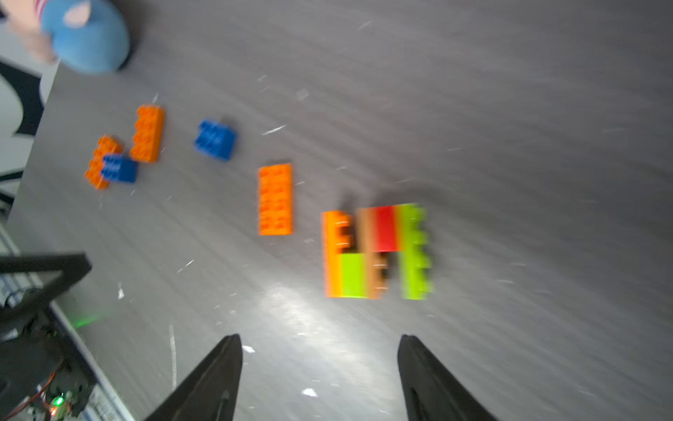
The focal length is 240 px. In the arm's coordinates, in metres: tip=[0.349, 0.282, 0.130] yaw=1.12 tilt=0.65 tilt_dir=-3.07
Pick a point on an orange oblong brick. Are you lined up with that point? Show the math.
Orange oblong brick: at (143, 152)
Going straight down, the gripper lands at: (367, 295)
Offset right in the picture ≈ -0.281 m
Offset up in the picture ≈ 0.133 m
Picture right, in the arm's axes = (cos(yaw), sin(yaw)) = (cos(1.12), sin(1.12)) = (0.436, 0.900)
Picture up, in the arm's axes = (-sin(yaw), cos(yaw)) = (-0.900, 0.436)
Move = offset right · picture right + offset up · picture up = -0.281 · (0.436, 0.900) + 0.133 · (-0.900, 0.436) = (-0.242, -0.195) m
Goal = tip + move = (0.349, 0.282) + (-0.242, -0.195) = (0.107, 0.087) m
Length of the move = √((-0.242)² + (-0.195)²) = 0.311 m
Lined up (within 0.02 m)? 0.311 ≥ 0.02, so no
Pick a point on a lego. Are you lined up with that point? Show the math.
Lego: at (216, 141)
Going straight down, the gripper lands at: (367, 295)
Offset right in the picture ≈ -0.160 m
Offset up in the picture ≈ 0.130 m
Picture right, in the arm's axes = (cos(yaw), sin(yaw)) = (cos(1.12), sin(1.12)) = (0.436, 0.900)
Picture up, in the arm's axes = (-sin(yaw), cos(yaw)) = (-0.900, 0.436)
Move = offset right · picture right + offset up · picture up = -0.160 · (0.436, 0.900) + 0.130 · (-0.900, 0.436) = (-0.187, -0.087) m
Goal = tip + move = (0.349, 0.282) + (-0.187, -0.087) = (0.162, 0.195) m
Length of the move = √((-0.187)² + (-0.087)²) = 0.206 m
Lined up (within 0.02 m)? 0.206 ≥ 0.02, so no
